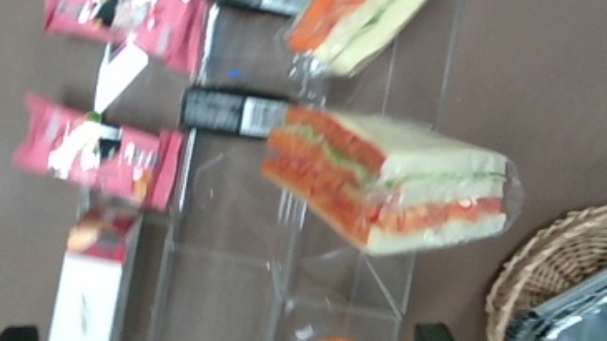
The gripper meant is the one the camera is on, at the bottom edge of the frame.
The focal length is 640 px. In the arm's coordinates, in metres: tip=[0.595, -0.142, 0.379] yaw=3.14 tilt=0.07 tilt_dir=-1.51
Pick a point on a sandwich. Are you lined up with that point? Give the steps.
Sandwich: at (396, 185)
Where the gripper would land: (261, 175)
Offset right in the picture ≈ 0.064 m
Offset up in the picture ≈ 0.010 m
Picture right, in the arm's axes = (cos(yaw), sin(yaw)) = (cos(3.14), sin(3.14)) = (-1.000, 0.002)
Picture up, in the arm's axes = (-sin(yaw), cos(yaw)) = (-0.002, -1.000)
Move = offset right * picture right + offset up * picture up = 0.064 * (-1.000, 0.002) + 0.010 * (-0.002, -1.000) = (-0.064, -0.010) m
New position = tip + move = (0.595, -0.142) + (-0.064, -0.010) = (0.531, -0.152) m
Distance to move = sqrt((-0.064)^2 + (-0.010)^2) = 0.065 m
Lined up (within 0.02 m)? 0.065 >= 0.02, so no
